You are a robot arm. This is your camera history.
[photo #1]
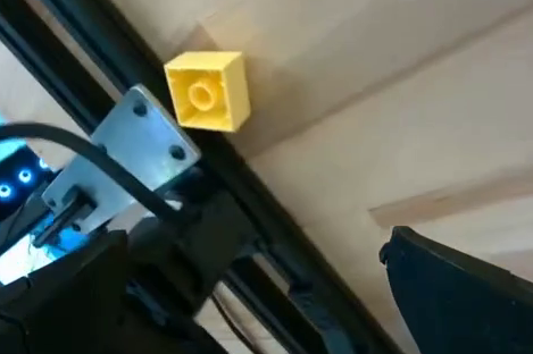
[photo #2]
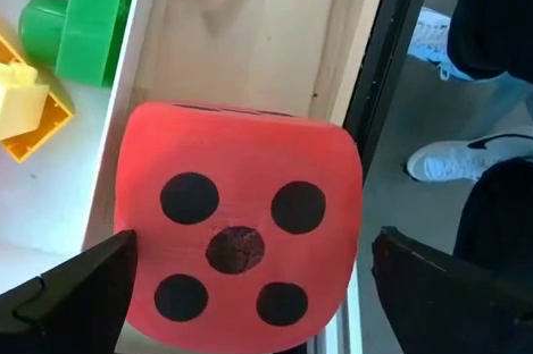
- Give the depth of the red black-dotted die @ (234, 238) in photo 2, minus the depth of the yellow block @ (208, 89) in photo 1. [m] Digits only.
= -0.055
